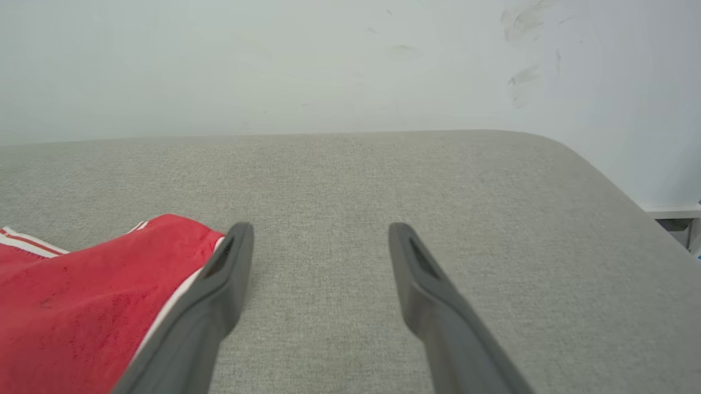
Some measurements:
In camera coordinates, point x=153, y=36 has a depth of 51.3 cm.
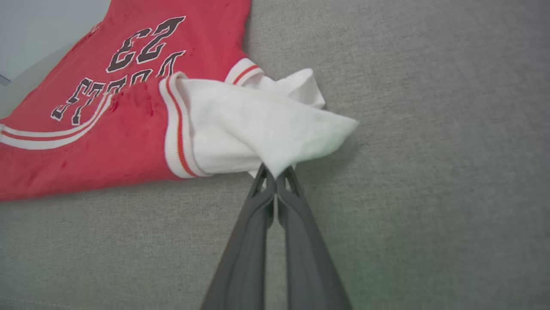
In camera coordinates, point x=476, y=167 has a depth of 10.6 cm.
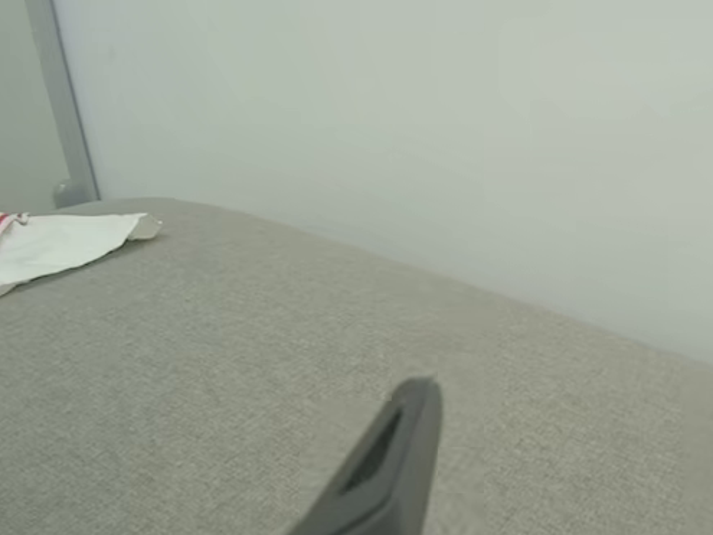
In camera coordinates, point x=506, y=22 has a depth of 61.0 cm.
